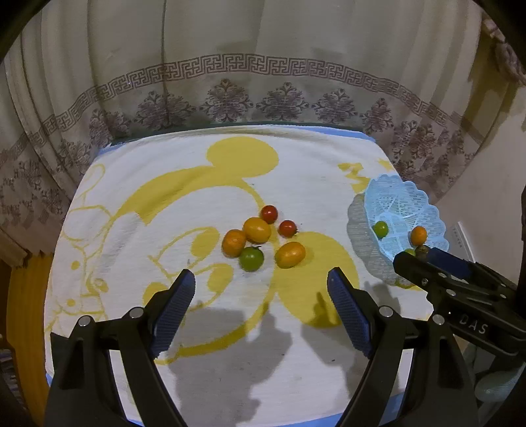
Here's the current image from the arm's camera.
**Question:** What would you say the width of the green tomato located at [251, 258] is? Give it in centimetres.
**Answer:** Probably around 3.4 centimeters.

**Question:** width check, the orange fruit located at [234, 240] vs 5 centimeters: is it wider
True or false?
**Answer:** false

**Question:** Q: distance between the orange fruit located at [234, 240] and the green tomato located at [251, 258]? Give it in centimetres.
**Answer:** Approximately 3.3 centimeters.

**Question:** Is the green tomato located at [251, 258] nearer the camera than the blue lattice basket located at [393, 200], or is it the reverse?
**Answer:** The green tomato, I think.

